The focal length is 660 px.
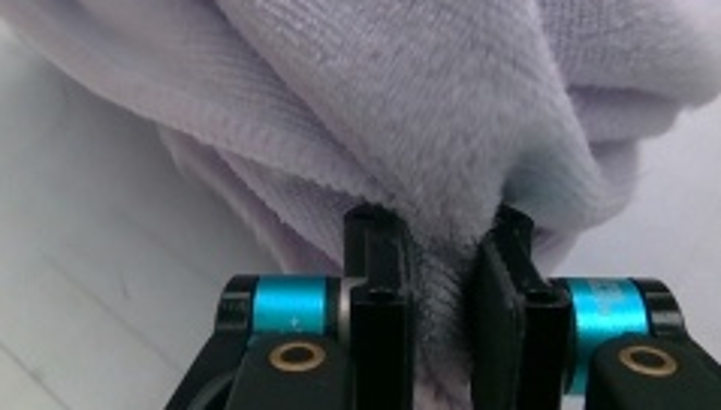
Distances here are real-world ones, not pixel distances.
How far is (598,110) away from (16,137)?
0.15m

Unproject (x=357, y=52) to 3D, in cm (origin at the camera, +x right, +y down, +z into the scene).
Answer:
(0.0, -1.9, 8.4)

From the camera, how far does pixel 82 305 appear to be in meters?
0.14

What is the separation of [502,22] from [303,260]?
2.59 inches

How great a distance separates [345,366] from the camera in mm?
69

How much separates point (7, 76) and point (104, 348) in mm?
109

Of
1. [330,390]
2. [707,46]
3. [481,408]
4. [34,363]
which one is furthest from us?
[34,363]

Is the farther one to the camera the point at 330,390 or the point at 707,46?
the point at 707,46

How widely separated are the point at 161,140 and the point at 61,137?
1.12 inches

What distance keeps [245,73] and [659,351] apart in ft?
0.21

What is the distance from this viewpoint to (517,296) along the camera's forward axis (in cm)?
7.7

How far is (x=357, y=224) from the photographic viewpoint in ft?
0.30

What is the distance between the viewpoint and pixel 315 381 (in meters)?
0.07

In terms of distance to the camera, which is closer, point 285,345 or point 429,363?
point 285,345

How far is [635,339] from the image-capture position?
0.07 metres

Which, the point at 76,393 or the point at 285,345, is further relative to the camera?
the point at 76,393

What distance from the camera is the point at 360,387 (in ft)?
0.25

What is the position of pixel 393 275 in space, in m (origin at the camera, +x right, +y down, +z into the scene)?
(0.004, 0.009, 0.080)

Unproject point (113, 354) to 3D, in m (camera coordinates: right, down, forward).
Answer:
(-0.052, 0.031, 0.137)

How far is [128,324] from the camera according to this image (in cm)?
14.2

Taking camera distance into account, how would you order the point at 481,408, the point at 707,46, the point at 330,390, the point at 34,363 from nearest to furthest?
the point at 330,390 < the point at 481,408 < the point at 707,46 < the point at 34,363

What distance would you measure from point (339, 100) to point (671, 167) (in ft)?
0.42

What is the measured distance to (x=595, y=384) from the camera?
7.0 centimetres
